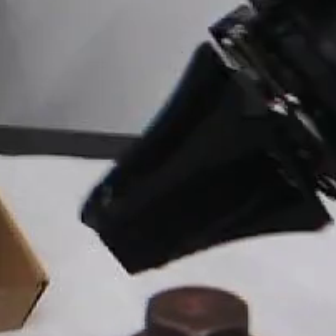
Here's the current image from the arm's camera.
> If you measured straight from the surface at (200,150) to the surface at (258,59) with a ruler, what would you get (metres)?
Around 0.03 metres.
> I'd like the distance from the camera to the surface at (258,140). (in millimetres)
Around 255 millimetres.
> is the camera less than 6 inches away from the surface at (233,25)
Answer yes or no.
No.
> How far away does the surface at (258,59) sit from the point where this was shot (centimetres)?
Around 25 centimetres.
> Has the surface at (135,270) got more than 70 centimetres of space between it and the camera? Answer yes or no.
No.
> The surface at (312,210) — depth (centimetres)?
Around 27 centimetres.
